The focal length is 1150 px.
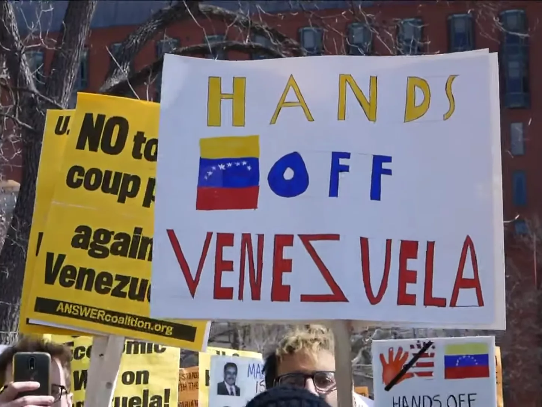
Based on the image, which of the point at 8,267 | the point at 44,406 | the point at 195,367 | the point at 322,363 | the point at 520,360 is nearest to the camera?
the point at 44,406

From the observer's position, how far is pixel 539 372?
36222 millimetres

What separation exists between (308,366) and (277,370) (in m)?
0.13

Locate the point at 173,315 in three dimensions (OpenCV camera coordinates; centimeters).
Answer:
(-29, 33, 337)

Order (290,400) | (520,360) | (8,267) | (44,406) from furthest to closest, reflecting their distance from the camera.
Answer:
(520,360), (8,267), (44,406), (290,400)

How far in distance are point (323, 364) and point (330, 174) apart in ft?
2.62

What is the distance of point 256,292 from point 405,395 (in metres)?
3.72

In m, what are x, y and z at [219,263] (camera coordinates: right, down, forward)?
(-0.15, 0.18, 3.41)

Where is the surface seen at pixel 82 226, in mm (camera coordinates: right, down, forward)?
(-771, 95, 4675)

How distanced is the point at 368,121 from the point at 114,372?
1.66m

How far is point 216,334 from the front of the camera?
27.7 meters

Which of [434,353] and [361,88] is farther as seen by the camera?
[434,353]

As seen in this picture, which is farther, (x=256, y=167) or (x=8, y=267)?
(x=8, y=267)

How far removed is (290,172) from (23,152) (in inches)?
308

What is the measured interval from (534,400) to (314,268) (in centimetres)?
3581

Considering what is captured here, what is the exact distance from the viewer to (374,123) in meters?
3.53

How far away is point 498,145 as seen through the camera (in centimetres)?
346

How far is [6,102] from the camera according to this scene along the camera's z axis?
18775mm

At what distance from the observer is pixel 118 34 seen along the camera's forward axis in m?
41.2

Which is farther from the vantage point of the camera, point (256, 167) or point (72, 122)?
point (72, 122)

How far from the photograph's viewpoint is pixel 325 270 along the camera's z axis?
338cm

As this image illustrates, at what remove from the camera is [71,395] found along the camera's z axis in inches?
151

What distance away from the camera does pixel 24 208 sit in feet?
34.4
